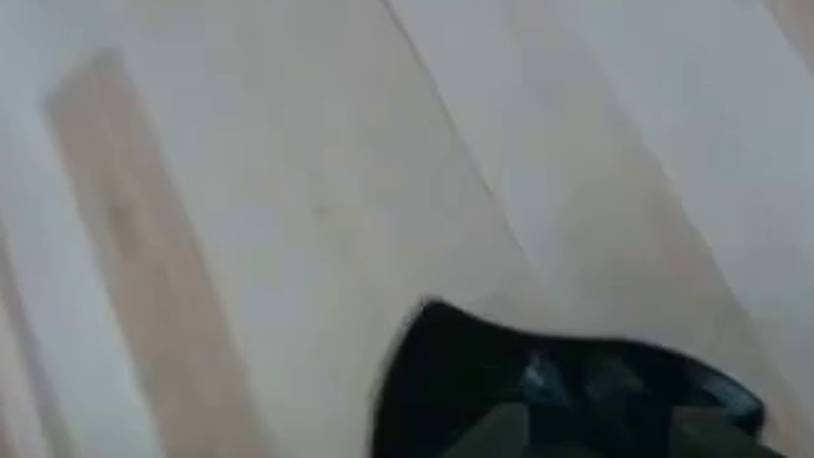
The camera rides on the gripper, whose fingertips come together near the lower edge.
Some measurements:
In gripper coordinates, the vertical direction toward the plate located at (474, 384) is down.
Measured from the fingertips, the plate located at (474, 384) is 3.4 in away.
